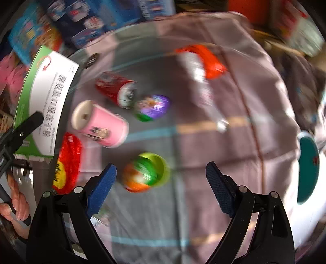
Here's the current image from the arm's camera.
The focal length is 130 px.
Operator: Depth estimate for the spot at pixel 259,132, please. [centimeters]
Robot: 18 cm
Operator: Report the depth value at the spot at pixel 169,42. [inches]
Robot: 11 in
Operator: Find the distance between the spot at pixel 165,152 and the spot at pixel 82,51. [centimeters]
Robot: 49 cm
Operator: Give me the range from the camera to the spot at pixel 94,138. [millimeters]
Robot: 182 mm
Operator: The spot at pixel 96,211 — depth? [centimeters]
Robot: 6 cm
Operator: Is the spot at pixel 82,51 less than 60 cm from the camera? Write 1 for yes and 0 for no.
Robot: 1
